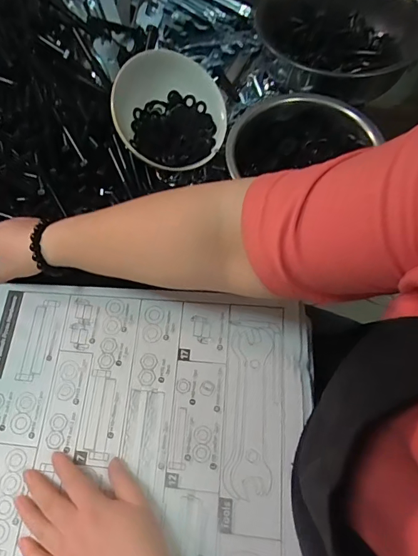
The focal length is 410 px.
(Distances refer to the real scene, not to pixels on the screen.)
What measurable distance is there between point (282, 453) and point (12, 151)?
47.7 cm

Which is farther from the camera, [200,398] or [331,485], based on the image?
[200,398]

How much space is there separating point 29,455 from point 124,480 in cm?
9.8

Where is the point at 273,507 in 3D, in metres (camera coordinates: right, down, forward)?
(0.055, 0.201, 0.340)

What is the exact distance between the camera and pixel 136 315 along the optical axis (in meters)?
0.425

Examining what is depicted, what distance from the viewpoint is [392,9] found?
660 mm

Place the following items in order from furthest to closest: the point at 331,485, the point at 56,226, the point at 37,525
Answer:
the point at 56,226
the point at 37,525
the point at 331,485

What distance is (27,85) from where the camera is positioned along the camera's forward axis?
1.590 ft

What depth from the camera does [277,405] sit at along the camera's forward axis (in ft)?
1.265

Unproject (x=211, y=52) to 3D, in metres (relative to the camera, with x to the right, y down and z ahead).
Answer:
(-0.002, -0.342, 0.684)

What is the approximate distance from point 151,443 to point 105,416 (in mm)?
53

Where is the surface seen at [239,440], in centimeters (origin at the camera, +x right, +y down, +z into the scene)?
(2.7, 15.2, 36.6)

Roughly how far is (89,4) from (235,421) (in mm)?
606

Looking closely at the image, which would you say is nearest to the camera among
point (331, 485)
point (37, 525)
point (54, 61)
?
point (331, 485)

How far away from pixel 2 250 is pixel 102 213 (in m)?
0.129

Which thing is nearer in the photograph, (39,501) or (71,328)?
(39,501)

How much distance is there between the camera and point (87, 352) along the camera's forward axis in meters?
0.403

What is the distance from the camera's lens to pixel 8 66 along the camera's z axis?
47.5cm

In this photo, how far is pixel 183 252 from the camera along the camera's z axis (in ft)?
1.080

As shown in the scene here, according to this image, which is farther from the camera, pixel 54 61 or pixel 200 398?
pixel 54 61

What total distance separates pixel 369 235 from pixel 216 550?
0.278 m

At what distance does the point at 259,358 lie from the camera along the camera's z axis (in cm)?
40.5

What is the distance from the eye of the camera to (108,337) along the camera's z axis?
1.351ft
